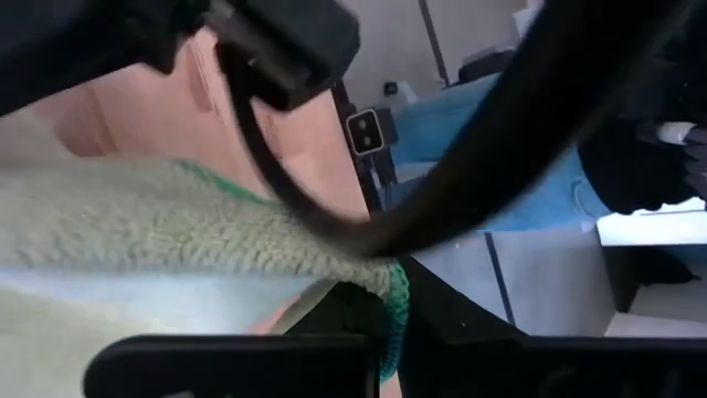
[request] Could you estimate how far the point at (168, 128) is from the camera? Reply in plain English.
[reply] About 28.9 cm from the camera.
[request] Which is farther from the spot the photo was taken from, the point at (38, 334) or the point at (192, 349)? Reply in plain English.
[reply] The point at (38, 334) is more distant.
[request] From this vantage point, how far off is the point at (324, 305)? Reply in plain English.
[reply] Roughly 6.8 cm.
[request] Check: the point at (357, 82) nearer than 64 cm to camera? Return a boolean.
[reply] false
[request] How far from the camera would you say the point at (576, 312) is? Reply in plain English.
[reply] Depth: 279.8 cm.
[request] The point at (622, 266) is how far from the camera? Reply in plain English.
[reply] Estimated at 361.7 cm.
